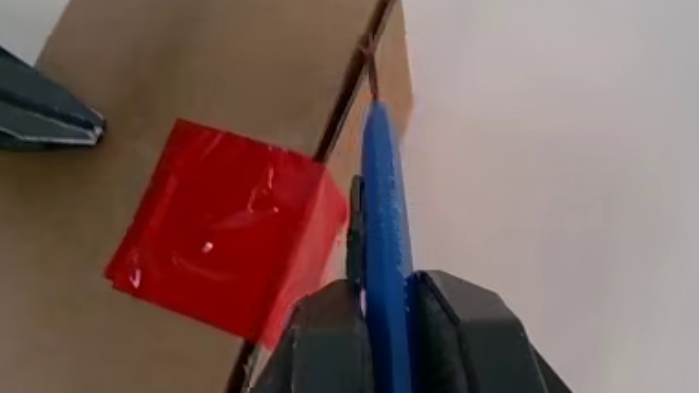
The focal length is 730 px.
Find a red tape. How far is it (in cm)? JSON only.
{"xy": [239, 223], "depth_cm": 15.9}
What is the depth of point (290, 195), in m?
0.160
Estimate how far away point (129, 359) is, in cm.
15.3
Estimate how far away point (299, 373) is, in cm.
6.7
